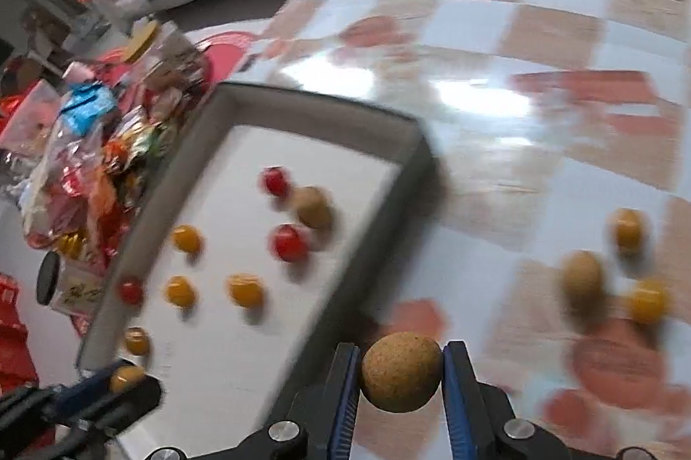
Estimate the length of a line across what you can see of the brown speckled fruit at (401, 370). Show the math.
True span ≈ 2.4 cm
Opposite edges: (401, 331), (401, 413)
Apparent span = 413 − 331 = 82 px
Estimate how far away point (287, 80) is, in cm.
31.1
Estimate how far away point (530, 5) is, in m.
0.246
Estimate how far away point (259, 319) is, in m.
0.237
